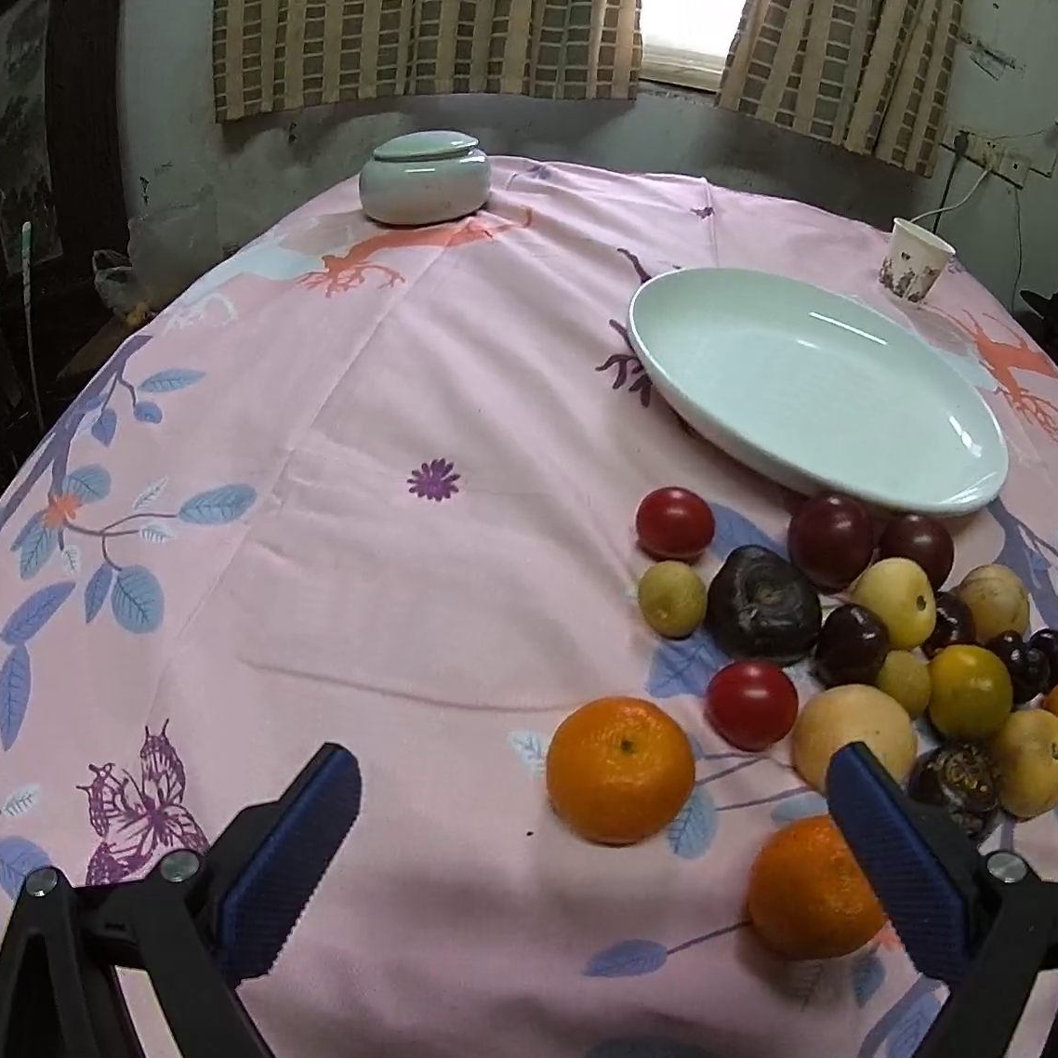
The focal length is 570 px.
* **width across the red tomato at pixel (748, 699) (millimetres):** 30
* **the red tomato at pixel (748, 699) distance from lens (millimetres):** 181
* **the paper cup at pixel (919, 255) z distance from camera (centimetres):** 43
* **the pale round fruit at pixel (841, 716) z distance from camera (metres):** 0.18
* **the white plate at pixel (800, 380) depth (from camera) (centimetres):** 34
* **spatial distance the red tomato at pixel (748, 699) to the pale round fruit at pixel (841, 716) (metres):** 0.03
